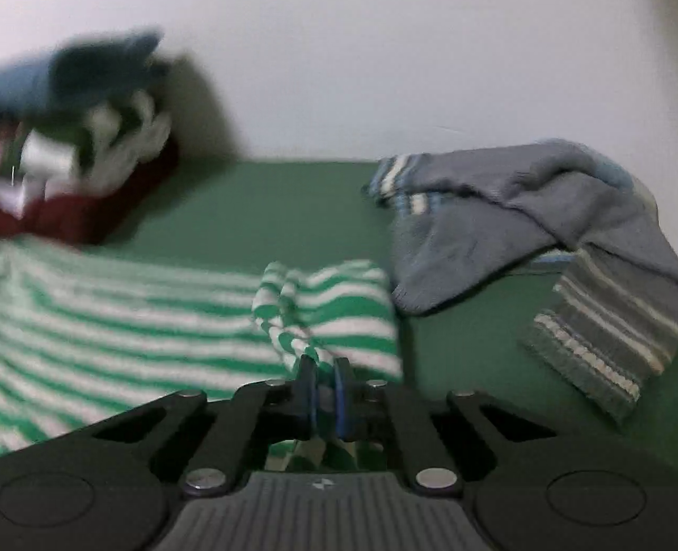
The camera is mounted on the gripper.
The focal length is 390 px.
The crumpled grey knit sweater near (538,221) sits 25.8 cm from the camera.
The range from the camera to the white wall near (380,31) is 33.9 cm.
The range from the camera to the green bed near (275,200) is 36.3 cm.
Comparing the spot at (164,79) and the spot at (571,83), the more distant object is the spot at (164,79).
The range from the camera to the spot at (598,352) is 19.9 cm.
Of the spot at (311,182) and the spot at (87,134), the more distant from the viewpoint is the spot at (311,182).
